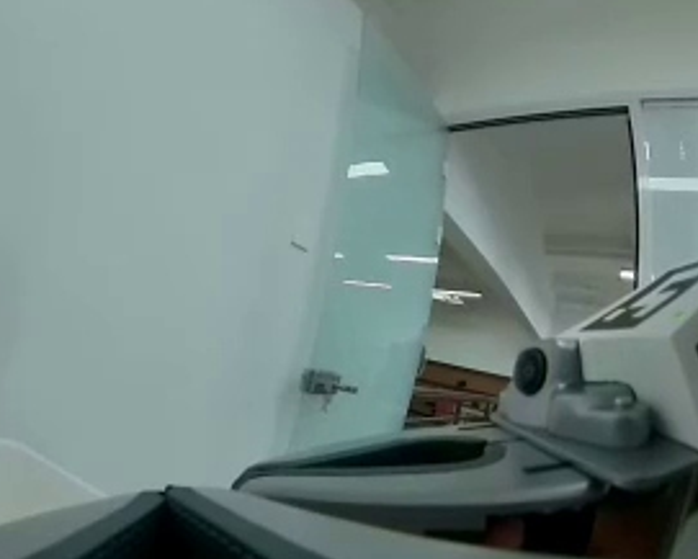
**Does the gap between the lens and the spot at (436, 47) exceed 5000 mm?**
no

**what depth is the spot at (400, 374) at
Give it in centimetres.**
about 176.9 cm

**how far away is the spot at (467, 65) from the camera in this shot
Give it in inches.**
about 83.2 in

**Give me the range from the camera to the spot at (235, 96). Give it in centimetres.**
about 101.0 cm

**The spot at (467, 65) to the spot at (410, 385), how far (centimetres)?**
about 165.9 cm

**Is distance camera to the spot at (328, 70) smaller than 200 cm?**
yes

